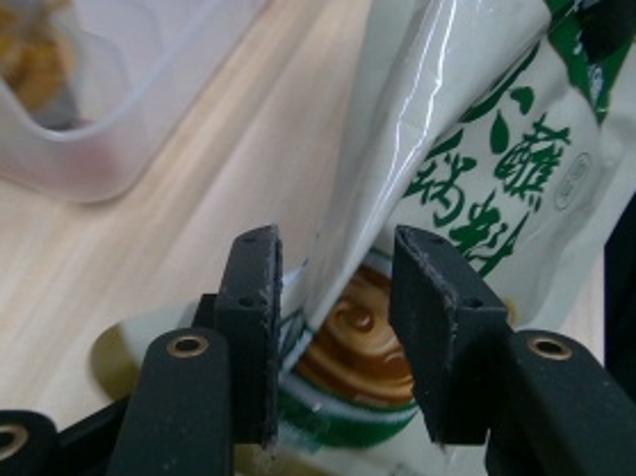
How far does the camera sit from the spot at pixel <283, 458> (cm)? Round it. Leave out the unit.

15

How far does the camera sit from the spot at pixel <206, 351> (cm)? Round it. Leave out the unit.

7

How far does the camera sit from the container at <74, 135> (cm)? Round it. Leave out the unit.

16

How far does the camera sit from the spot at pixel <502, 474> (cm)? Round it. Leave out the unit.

7

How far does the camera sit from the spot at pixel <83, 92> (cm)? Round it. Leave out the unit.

17

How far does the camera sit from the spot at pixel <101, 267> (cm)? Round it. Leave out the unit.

19

